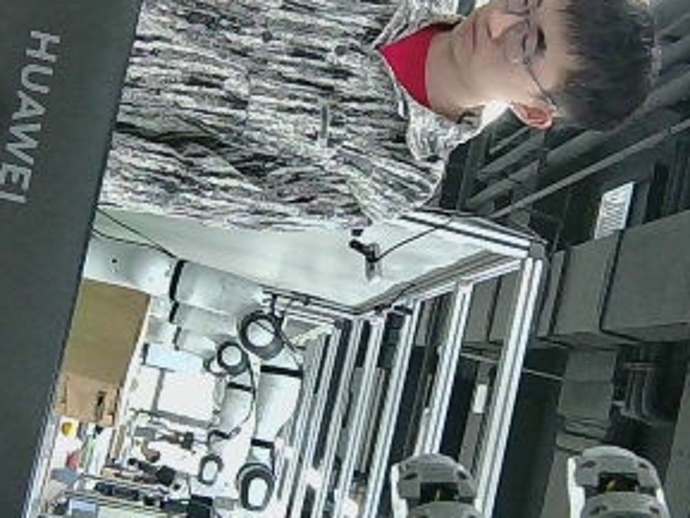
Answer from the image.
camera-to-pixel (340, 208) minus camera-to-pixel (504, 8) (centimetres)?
25 cm.
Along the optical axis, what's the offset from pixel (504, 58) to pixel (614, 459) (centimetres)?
-111 cm.
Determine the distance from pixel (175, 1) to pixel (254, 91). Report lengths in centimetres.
16 cm.
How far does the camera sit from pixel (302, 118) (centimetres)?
154 cm.
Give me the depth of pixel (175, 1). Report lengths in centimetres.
151 cm.
